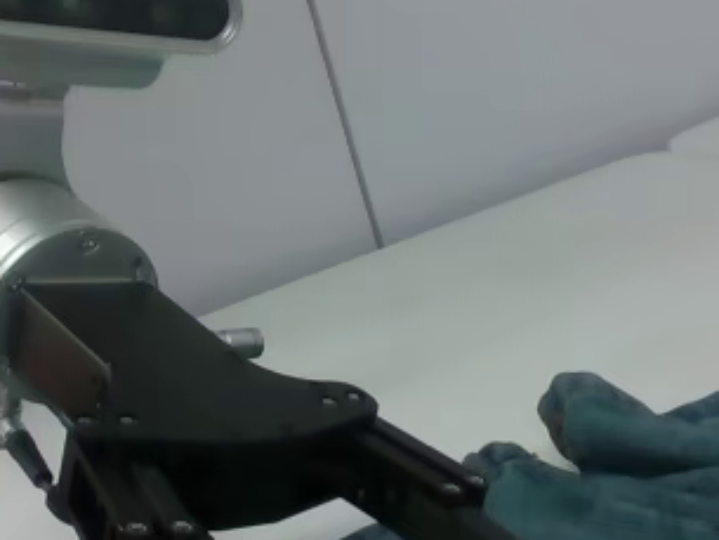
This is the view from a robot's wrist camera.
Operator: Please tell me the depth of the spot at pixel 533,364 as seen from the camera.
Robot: 682 millimetres
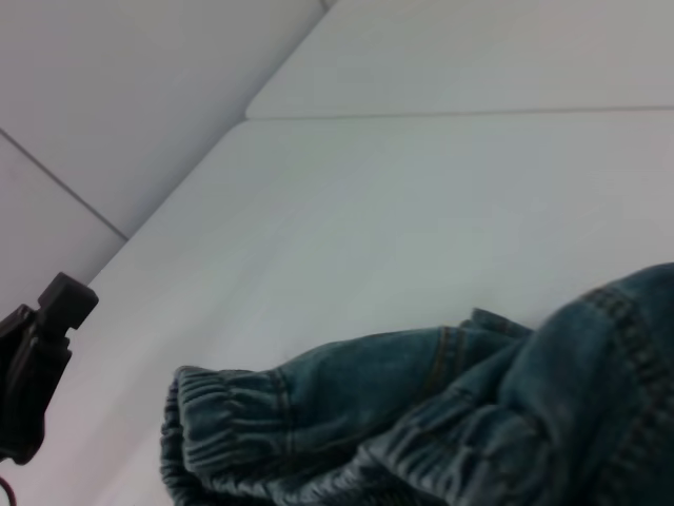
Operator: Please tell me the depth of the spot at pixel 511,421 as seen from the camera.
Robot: 199 millimetres
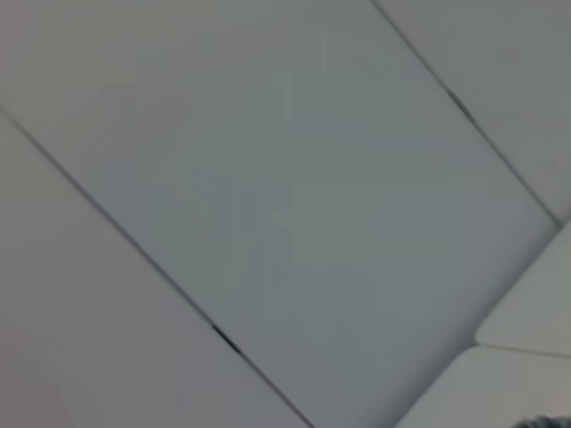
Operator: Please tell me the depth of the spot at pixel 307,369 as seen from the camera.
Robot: 812 millimetres
